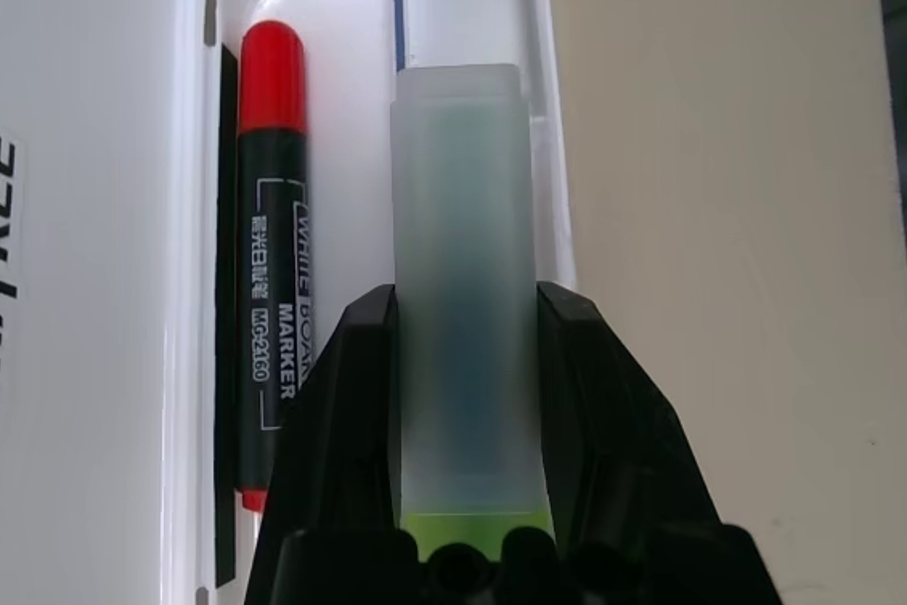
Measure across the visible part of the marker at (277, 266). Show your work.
Physical span ≈ 1.7 cm
Opposite edges: (238, 266), (309, 266)
Span in pixels = 309 − 238 = 71 px
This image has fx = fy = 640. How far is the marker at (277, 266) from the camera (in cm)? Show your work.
Depth = focal length × physical span ÷ span in pixels = 640 × 1.7 ÷ 71 = 15.3 cm
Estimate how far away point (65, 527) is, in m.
0.125
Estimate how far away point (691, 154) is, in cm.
15.6
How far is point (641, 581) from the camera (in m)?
0.059
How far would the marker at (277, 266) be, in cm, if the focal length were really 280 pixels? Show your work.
Depth = focal length × physical span ÷ span in pixels = 280 × 1.7 ÷ 71 = 6.7 cm
